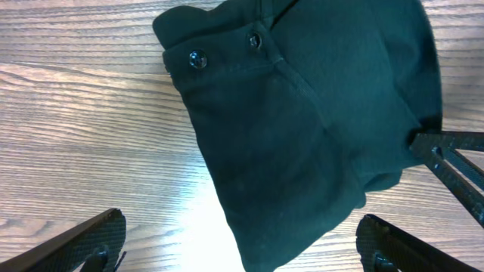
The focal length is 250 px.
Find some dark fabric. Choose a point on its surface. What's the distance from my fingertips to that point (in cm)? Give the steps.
Where the fingertips would meet: at (240, 223), depth ≈ 9.5 cm
Dark fabric: at (310, 106), depth ≈ 21.8 cm
Ahead = object depth - fingertip depth = 21.8 - 9.5 = 12.3 cm
Right of the fingertips ≈ 6.1 cm
Down from the fingertips ≈ -6.1 cm
Straight-line distance = sqrt(ahead^2 + right^2 + down^2) = sqrt(12.3^2 + 6.1^2 + (-6.1)^2) = 15.0 cm
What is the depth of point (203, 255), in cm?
28.8
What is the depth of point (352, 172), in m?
0.240
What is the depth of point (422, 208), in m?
0.280
